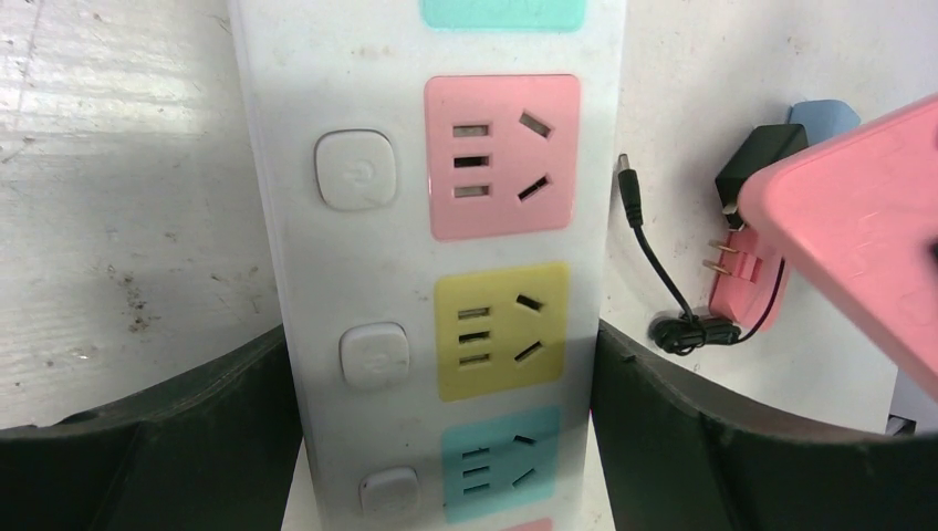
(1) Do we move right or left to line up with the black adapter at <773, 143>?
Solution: right
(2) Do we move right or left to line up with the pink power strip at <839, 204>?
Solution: right
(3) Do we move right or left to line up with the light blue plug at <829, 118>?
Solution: right
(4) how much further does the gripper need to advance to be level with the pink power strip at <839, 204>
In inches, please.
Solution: 2.2
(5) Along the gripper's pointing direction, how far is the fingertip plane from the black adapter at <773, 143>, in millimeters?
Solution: 137
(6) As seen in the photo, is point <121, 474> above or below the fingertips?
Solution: below
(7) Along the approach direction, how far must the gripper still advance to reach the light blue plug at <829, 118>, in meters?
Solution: 0.168
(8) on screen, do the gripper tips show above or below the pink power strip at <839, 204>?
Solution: below
